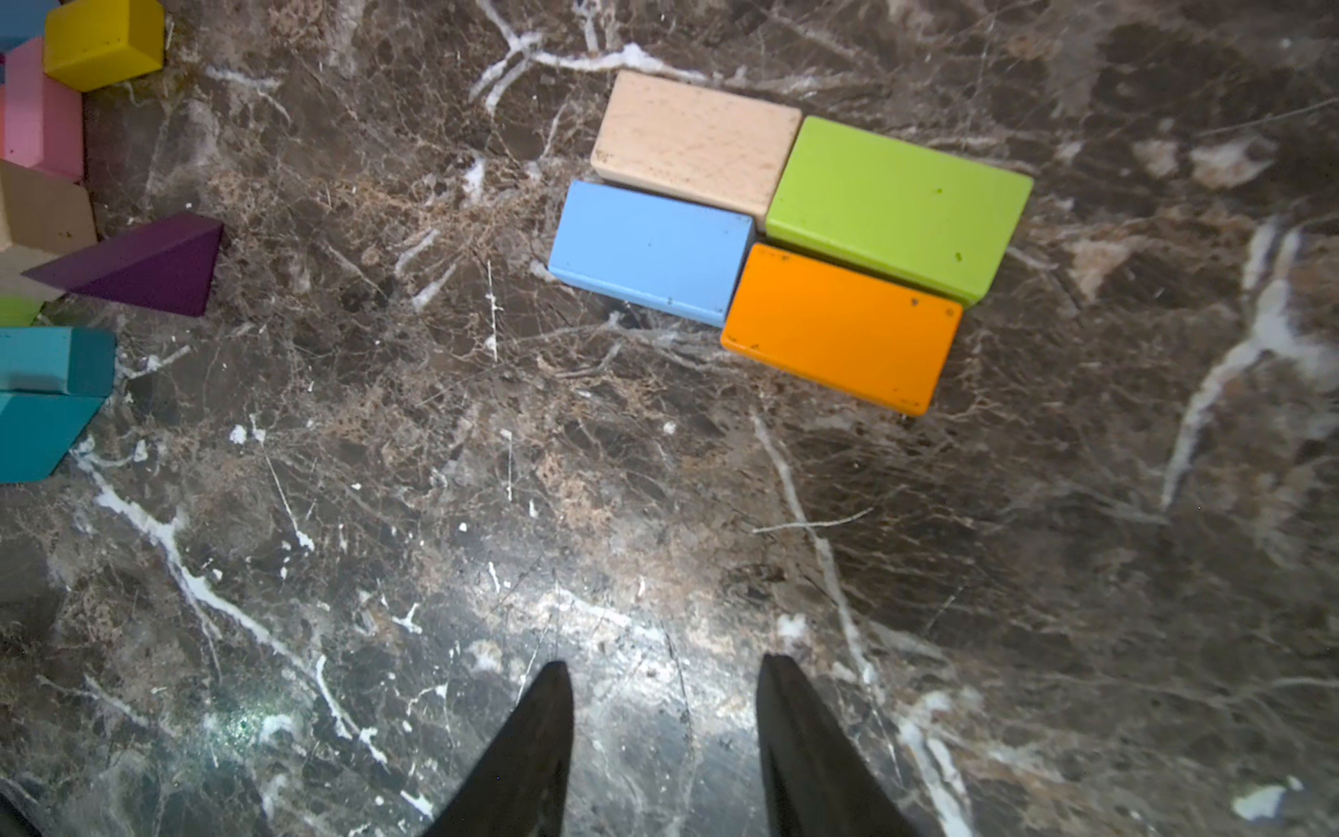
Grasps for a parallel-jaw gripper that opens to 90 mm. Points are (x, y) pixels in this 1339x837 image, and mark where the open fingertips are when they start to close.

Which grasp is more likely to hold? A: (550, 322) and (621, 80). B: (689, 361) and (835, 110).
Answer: B

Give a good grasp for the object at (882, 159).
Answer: [[705, 384], [817, 96]]

